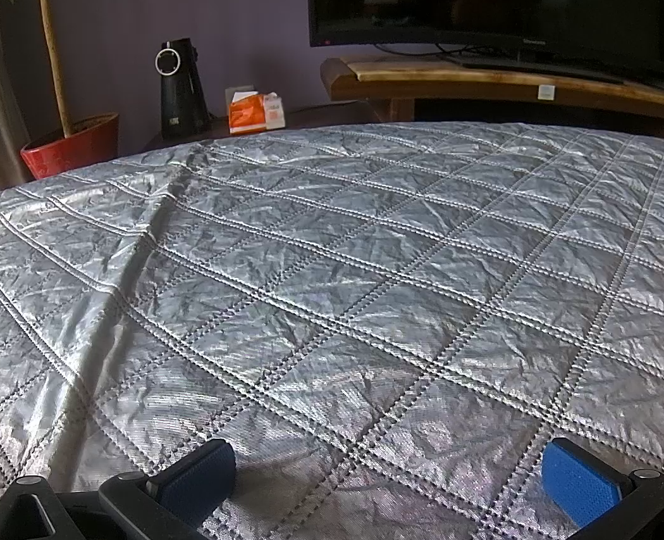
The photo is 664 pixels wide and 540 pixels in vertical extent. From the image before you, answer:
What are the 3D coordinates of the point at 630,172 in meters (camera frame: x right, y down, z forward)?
(0.288, -0.107, 0.395)

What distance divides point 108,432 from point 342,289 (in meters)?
0.133

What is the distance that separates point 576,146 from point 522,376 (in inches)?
14.85

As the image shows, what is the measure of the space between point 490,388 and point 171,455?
0.412 ft

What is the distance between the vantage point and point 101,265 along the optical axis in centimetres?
29.0

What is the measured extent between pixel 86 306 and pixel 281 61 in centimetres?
121.1

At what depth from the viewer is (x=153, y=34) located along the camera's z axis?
119.6 cm

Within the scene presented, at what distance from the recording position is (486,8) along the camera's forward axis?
97.5 centimetres

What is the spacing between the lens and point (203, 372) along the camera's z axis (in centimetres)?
19.6

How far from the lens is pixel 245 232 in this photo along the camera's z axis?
310 millimetres

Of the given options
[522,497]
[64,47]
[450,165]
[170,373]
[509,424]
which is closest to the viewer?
[522,497]

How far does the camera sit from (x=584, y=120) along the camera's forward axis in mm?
1019

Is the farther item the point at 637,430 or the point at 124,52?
the point at 124,52

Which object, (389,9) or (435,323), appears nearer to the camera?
(435,323)

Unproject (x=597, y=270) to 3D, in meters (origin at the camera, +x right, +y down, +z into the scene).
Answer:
(0.151, -0.004, 0.243)

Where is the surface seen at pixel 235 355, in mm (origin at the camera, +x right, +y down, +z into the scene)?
(-43, 37, 204)

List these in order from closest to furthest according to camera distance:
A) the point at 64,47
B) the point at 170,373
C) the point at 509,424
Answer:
the point at 509,424, the point at 170,373, the point at 64,47

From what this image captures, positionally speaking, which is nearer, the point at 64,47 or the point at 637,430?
the point at 637,430

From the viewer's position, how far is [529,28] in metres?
0.999

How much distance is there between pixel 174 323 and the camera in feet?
0.750

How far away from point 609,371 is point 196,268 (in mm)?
228

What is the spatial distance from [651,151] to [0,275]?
2.222 feet

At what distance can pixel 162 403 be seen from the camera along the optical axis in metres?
0.182
